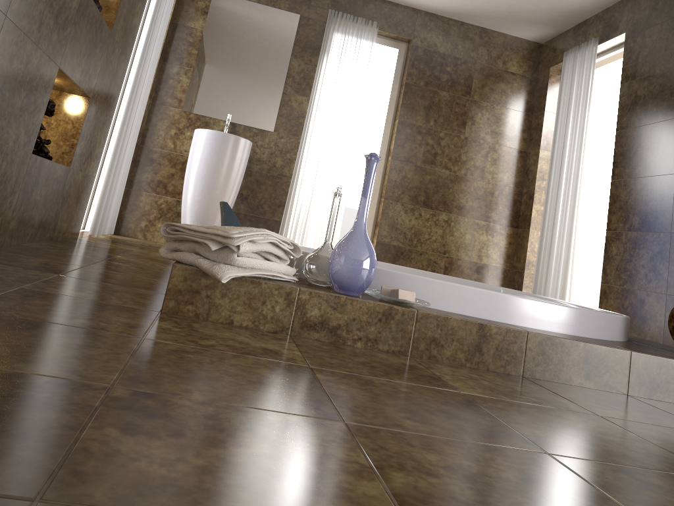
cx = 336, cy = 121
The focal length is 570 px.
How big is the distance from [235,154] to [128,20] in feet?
4.67

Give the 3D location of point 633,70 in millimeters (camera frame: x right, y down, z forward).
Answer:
(2113, -369, 4053)

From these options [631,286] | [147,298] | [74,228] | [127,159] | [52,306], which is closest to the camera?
[52,306]

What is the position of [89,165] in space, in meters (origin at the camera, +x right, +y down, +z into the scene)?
(-1.36, 0.24, 3.13)

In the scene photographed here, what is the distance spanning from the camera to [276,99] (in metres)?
4.85

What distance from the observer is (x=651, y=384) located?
1.66 meters

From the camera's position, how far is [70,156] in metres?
2.77

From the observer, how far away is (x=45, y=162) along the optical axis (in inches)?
94.0

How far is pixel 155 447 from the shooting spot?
612mm

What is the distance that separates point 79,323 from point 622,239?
3578 millimetres

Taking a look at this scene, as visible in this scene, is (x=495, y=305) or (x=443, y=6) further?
(x=443, y=6)

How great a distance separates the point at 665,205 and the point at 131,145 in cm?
348

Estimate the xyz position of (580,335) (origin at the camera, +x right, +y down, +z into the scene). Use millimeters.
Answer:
(784, 684, 1830)

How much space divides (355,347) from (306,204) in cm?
322

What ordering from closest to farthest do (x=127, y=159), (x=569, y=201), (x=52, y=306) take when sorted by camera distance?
(x=52, y=306) < (x=127, y=159) < (x=569, y=201)

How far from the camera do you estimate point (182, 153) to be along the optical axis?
4.62 metres

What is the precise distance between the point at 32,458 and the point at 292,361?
0.70 m

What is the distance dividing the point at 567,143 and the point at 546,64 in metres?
1.00

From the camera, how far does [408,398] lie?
3.49 ft

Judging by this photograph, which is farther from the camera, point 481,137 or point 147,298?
point 481,137

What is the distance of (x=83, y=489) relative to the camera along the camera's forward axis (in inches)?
19.5

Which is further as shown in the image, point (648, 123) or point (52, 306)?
point (648, 123)

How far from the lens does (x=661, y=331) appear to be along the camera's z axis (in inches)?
129
